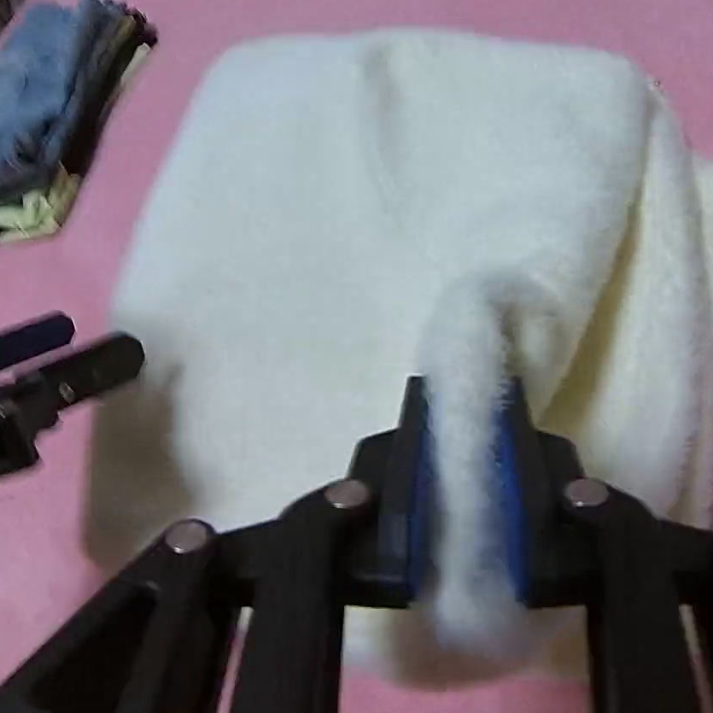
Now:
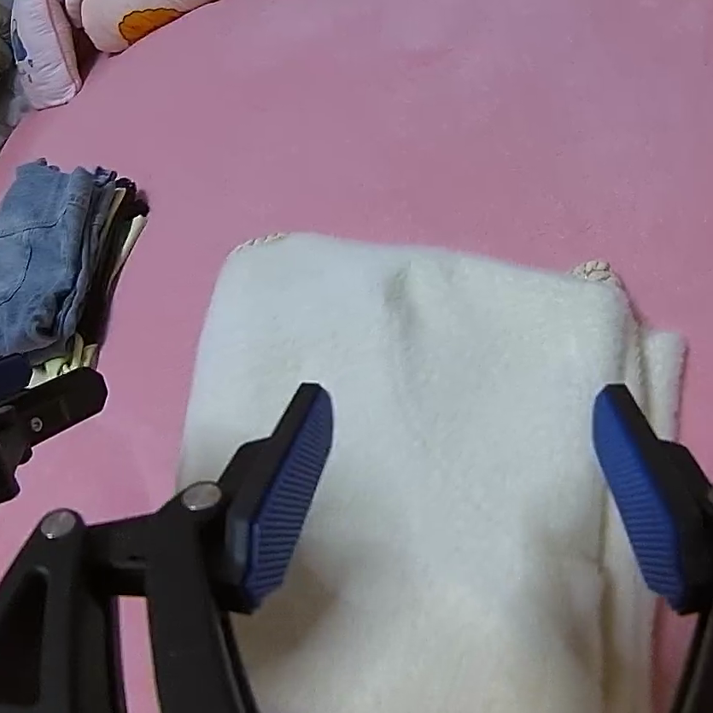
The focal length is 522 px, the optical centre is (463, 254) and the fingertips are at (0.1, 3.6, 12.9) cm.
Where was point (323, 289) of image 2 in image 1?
[304, 75]
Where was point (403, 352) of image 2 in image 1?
[379, 125]
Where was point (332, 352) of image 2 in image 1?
[307, 136]
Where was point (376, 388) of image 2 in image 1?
[348, 164]
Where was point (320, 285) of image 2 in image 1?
[302, 72]
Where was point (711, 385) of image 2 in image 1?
out of view
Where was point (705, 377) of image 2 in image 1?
out of view
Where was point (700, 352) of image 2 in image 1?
out of view
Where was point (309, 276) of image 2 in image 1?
[292, 65]
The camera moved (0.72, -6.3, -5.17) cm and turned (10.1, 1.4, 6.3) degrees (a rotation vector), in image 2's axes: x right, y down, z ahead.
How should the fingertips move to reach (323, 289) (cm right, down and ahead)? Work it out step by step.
In image 1: (304, 75)
Lens distortion: too large to triangulate
Depth ≈ 36.1 cm
Right of the camera ≈ -9.9 cm
Down from the camera ≈ 2.5 cm
Offset = (right, down, depth) - fingertips = (-9.9, 2.5, 36.1) - (0.1, 3.6, 12.9) = (-10.0, -1.1, 23.2) cm
Between the fingers? no
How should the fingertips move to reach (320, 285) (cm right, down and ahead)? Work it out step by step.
In image 1: (302, 72)
Lens distortion: too large to triangulate
Depth ≈ 36.3 cm
Right of the camera ≈ -10.2 cm
Down from the camera ≈ 2.3 cm
Offset = (right, down, depth) - fingertips = (-10.2, 2.3, 36.3) - (0.1, 3.6, 12.9) = (-10.3, -1.3, 23.4) cm
Between the fingers? no
